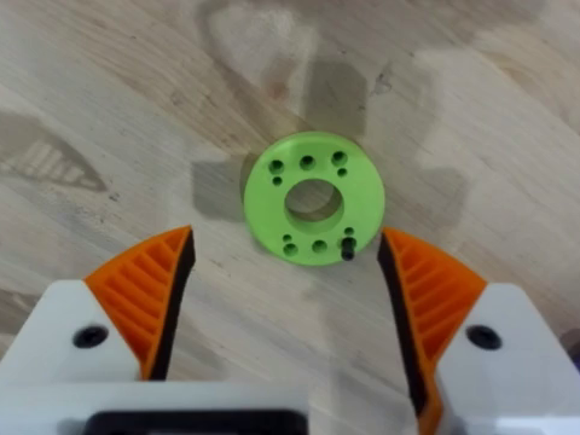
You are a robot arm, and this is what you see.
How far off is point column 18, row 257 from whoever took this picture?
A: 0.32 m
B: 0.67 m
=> A
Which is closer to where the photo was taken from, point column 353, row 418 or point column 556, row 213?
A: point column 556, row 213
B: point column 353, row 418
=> A
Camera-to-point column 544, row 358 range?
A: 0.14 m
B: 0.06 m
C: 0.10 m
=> C
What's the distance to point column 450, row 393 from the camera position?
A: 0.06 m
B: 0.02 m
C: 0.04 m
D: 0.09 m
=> D
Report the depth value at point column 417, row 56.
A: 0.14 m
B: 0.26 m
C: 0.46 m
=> B
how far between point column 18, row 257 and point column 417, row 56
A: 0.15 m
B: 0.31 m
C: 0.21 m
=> B
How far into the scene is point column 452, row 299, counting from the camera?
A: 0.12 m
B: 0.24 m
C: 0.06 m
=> A
